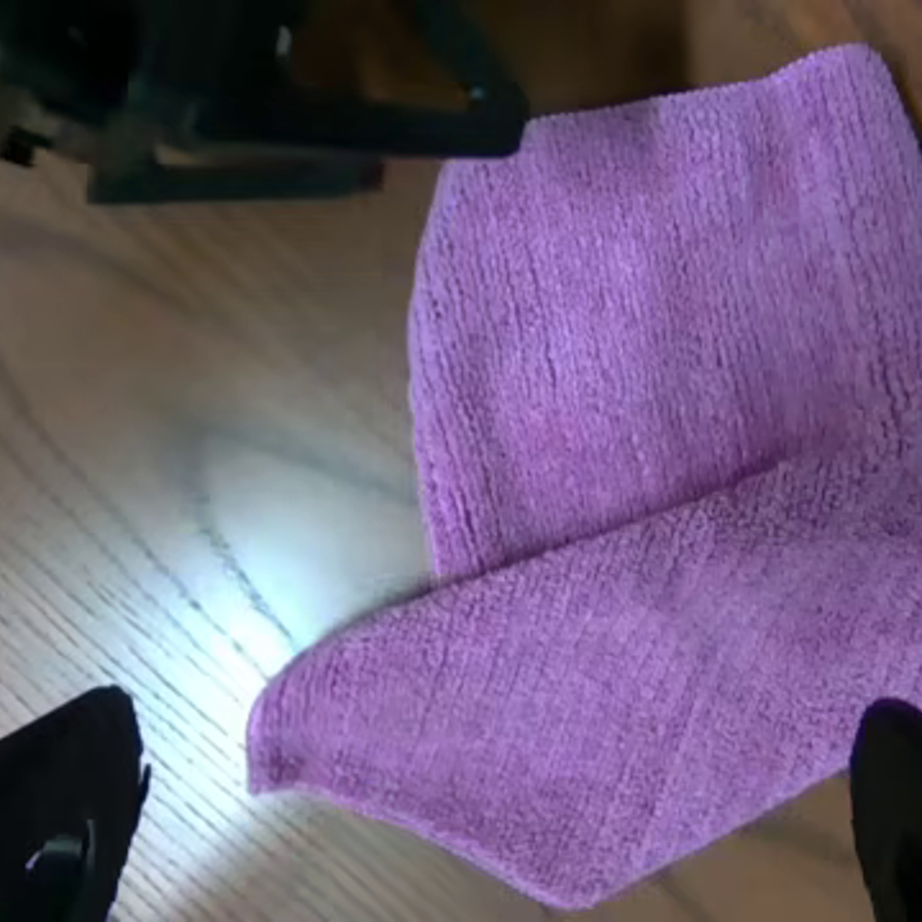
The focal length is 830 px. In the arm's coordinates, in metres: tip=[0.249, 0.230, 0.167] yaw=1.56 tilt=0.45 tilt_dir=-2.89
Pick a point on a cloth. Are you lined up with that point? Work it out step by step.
Cloth: at (697, 393)
Where the gripper would land: (558, 575)
Gap right in the image ≈ 0.042 m
Gap up in the image ≈ 0.055 m
Image right, in the arm's axes = (cos(yaw), sin(yaw)) = (cos(1.56), sin(1.56)) = (0.011, 1.000)
Image up, in the arm's axes = (-sin(yaw), cos(yaw)) = (-1.000, 0.011)
Move = gap right · image right + gap up · image up = 0.042 · (0.011, 1.000) + 0.055 · (-1.000, 0.011) = (-0.055, 0.043) m
Goal = tip + move = (0.249, 0.230) + (-0.055, 0.043) = (0.194, 0.273) m
Length of the move = √((-0.055)² + 0.043²) = 0.070 m
Lined up (within 0.02 m)? 0.070 ≥ 0.02, so no
